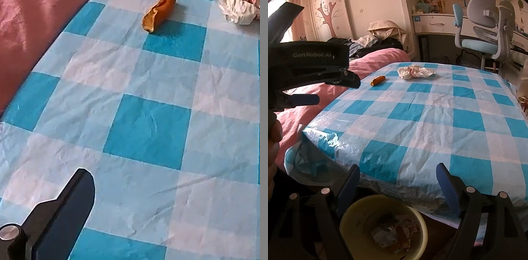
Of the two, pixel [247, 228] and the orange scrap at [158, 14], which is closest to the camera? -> Between pixel [247, 228] and the orange scrap at [158, 14], the one that comes first in depth is pixel [247, 228].
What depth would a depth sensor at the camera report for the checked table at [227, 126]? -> Measured from the camera, the checked table at [227, 126] is 21.7 cm away.
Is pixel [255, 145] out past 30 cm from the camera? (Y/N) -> N
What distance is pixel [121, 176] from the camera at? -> The z-distance from the camera to pixel [121, 176] is 19.5 cm.
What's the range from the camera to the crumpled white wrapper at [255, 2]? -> The crumpled white wrapper at [255, 2] sits 27.7 cm from the camera.
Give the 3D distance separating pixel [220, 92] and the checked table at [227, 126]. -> Taking depth into account, pixel [220, 92] and the checked table at [227, 126] are 3.5 cm apart.
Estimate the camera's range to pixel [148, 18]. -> The distance from the camera to pixel [148, 18] is 27.4 cm.
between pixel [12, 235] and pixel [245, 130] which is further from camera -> Measured from the camera, the farther of pixel [12, 235] and pixel [245, 130] is pixel [245, 130].
